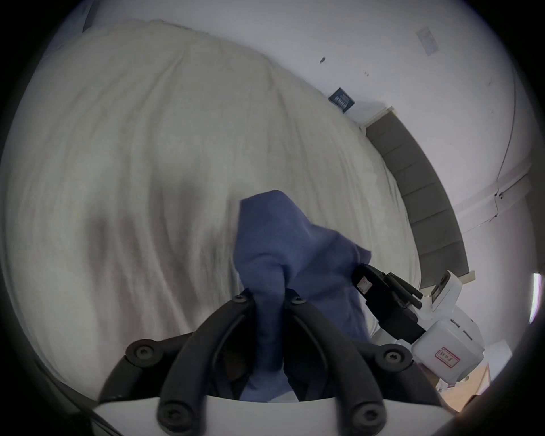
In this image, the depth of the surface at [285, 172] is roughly 224 millimeters.
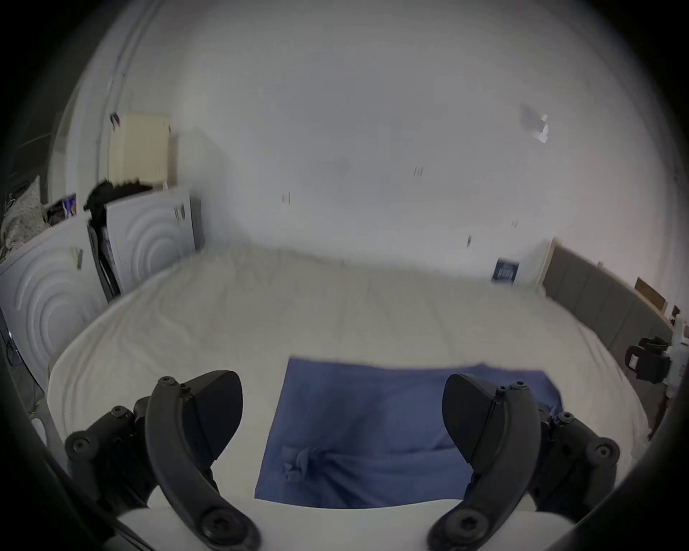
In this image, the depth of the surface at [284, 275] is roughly 765 millimeters.
